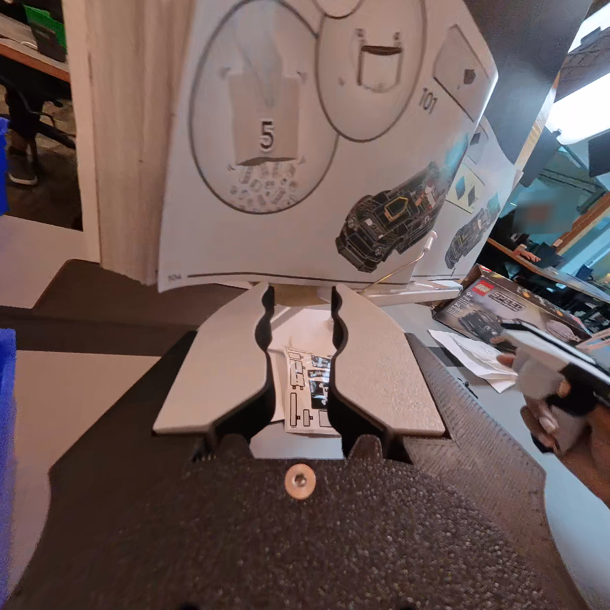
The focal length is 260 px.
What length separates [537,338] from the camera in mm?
268

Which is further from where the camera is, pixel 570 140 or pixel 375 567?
pixel 570 140

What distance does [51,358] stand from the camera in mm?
214

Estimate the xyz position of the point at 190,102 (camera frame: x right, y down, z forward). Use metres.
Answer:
(-0.031, -0.054, 0.068)

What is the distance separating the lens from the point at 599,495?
251 millimetres

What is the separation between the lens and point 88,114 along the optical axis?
0.216 feet

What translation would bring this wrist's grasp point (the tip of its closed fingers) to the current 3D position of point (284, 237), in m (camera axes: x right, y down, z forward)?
(-0.007, -0.019, -0.035)

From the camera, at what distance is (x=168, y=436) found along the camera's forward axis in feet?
0.197

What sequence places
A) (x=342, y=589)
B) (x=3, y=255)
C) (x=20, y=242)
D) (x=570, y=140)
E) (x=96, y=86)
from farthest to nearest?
(x=570, y=140) > (x=20, y=242) > (x=3, y=255) > (x=96, y=86) > (x=342, y=589)

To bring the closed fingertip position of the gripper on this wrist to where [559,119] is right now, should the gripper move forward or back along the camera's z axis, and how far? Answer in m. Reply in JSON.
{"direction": "forward", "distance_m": 0.245}

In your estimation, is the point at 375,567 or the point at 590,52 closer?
the point at 375,567

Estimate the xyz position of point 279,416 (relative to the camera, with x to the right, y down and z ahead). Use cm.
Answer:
(-2.6, 11.2, 25.6)

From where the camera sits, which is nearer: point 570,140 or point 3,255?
point 3,255

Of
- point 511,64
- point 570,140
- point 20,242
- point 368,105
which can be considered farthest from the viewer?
point 570,140

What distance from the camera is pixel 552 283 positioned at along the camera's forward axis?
3.000 m

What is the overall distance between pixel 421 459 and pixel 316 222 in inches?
3.71

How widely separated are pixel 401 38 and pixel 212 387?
138 mm

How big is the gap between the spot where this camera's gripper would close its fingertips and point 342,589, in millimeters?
118

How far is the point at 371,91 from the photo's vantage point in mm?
98

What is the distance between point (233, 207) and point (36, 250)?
346 mm

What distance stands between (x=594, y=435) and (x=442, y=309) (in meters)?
0.366

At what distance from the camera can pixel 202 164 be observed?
7.7 cm

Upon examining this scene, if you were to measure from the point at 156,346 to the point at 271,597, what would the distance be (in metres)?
0.270

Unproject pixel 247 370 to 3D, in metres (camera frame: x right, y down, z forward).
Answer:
(-0.017, 0.020, 0.077)

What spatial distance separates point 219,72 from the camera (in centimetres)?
6.9

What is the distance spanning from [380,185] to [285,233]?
0.056 m

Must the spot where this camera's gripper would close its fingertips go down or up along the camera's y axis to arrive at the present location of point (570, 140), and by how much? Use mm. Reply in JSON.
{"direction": "up", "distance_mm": 264}
